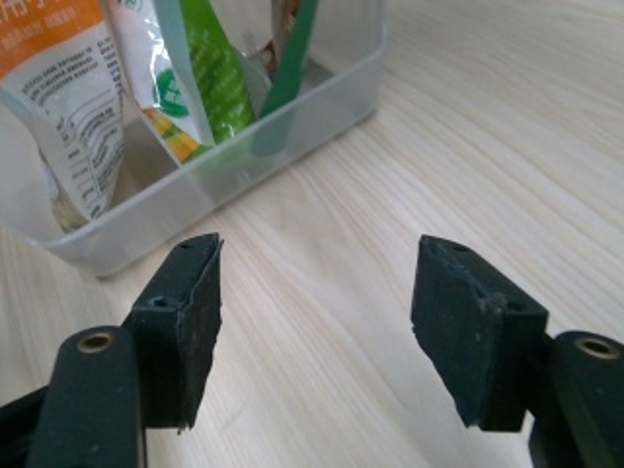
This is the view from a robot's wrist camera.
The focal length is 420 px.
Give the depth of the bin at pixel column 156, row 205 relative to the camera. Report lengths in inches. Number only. 8.4
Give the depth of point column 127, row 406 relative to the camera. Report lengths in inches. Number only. 2.1
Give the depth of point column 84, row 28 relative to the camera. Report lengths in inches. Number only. 7.6
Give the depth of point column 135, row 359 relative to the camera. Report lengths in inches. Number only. 2.5
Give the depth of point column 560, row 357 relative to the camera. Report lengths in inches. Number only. 2.7
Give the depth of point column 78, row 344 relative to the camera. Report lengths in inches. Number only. 2.5
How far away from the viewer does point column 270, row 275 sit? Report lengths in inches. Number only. 8.9
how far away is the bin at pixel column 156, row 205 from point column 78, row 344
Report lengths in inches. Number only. 6.3
